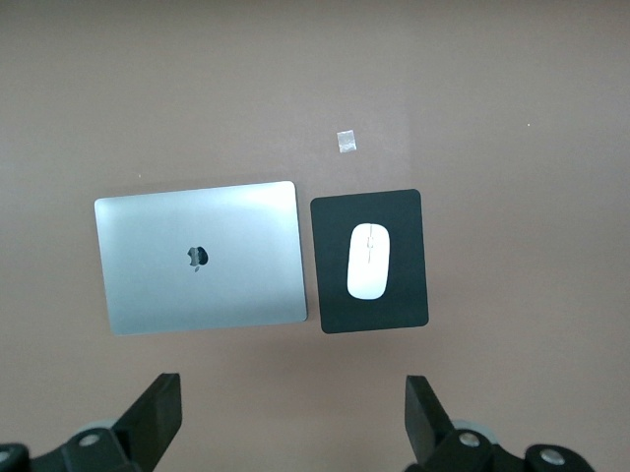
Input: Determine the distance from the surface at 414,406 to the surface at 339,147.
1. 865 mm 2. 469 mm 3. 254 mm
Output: 2. 469 mm
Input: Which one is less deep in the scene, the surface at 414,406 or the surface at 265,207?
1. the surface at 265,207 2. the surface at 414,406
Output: 2. the surface at 414,406
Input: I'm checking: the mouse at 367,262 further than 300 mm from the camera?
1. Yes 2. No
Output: 1. Yes
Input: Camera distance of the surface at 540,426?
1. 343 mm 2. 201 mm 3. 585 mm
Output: 3. 585 mm
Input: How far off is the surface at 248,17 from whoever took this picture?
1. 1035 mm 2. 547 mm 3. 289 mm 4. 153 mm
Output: 2. 547 mm
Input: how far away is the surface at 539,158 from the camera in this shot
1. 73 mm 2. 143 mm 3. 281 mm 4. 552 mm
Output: 4. 552 mm
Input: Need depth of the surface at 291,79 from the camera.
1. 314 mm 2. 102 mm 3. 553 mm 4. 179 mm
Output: 3. 553 mm
